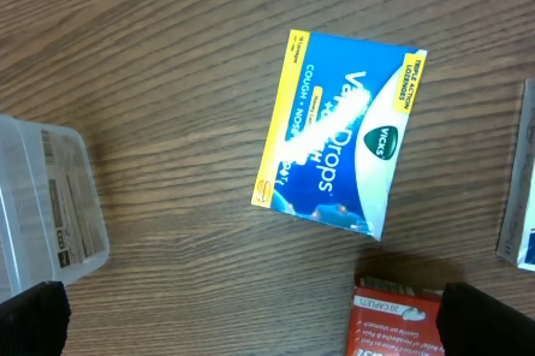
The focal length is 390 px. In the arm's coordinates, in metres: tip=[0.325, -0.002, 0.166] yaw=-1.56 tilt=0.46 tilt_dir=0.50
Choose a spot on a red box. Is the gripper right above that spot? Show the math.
Red box: at (393, 350)
Going straight down, the gripper lands at: (303, 212)
Gap right in the picture ~ 0.053 m
Gap up in the picture ~ -0.078 m
Picture right, in the arm's axes = (cos(yaw), sin(yaw)) = (cos(-1.56), sin(-1.56)) = (0.011, -1.000)
Picture up, in the arm's axes = (-sin(yaw), cos(yaw)) = (1.000, 0.011)
Move = gap right * picture right + gap up * picture up = 0.053 * (0.011, -1.000) + (-0.078) * (1.000, 0.011) = (-0.077, -0.054) m
New position = tip + move = (0.325, -0.002) + (-0.077, -0.054) = (0.248, -0.056) m
Distance to move = sqrt((-0.077)**2 + (-0.054)**2) = 0.094 m
Lined up (within 0.02 m)? 0.094 >= 0.02, so no
